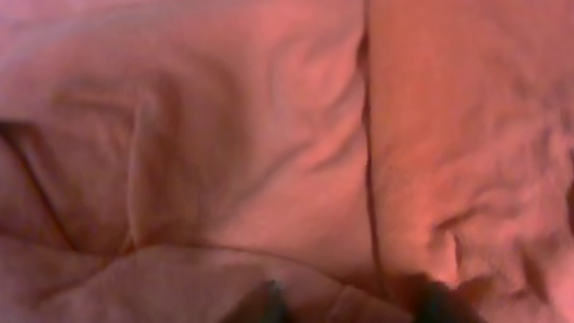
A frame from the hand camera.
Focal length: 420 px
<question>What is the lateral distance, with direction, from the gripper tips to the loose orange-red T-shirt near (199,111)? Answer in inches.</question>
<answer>Left: 1.8 in.</answer>
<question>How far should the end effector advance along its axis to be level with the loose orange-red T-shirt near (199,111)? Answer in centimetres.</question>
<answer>Roughly 4.5 cm.</answer>
